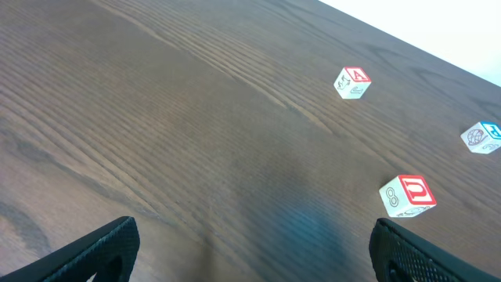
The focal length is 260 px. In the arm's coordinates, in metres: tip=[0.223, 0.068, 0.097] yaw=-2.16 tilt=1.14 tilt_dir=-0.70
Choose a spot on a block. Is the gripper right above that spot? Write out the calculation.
Block: pixel (405, 194)
Going straight down, the gripper lands: below the image
Error right in the image ≈ 0.164 m
Error up in the image ≈ 0.073 m
Image right, in the arm's axes = (cos(yaw), sin(yaw)) = (cos(-2.16), sin(-2.16)) = (-0.556, -0.831)
Image up, in the arm's axes = (-sin(yaw), cos(yaw)) = (0.831, -0.556)
Move = error right * image right + error up * image up = 0.164 * (-0.556, -0.831) + 0.073 * (0.831, -0.556) = (-0.031, -0.177) m
Target = tip + move = (0.223, 0.068) + (-0.031, -0.177) = (0.192, -0.109) m
Distance to move = sqrt((-0.031)^2 + (-0.177)^2) = 0.180 m
Lined up (within 0.02 m)? 0.180 >= 0.02, so no
